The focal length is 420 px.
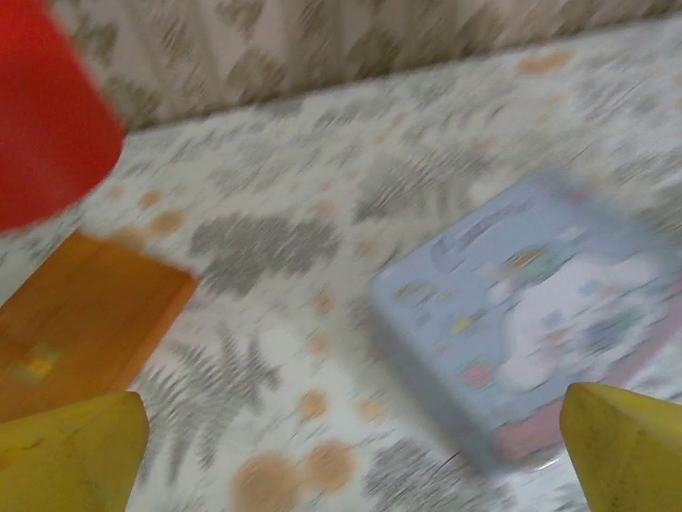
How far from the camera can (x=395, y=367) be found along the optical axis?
27.7 centimetres

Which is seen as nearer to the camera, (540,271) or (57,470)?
(57,470)

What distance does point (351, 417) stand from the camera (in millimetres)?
274

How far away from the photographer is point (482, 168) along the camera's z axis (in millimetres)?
406

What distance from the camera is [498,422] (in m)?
0.199

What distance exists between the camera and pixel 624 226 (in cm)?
26.4

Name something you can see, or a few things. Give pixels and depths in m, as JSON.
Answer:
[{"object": "pale blue tin", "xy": [532, 309], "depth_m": 0.233}]

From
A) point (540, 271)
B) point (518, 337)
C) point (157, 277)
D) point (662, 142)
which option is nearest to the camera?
point (518, 337)

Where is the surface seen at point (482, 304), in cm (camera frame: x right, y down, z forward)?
(7.8, 2.7, 23.6)

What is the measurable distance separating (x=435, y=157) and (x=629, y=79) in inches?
10.99

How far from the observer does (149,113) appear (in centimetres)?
45.9

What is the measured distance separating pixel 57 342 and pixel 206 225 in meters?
0.145

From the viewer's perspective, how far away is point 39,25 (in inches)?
5.28

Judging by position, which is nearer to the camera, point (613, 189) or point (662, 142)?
point (613, 189)

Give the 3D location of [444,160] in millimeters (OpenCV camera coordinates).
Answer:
(100, -96, 414)

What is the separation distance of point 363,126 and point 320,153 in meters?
0.062

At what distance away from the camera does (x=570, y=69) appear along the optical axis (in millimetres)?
501

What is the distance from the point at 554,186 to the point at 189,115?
0.393 m
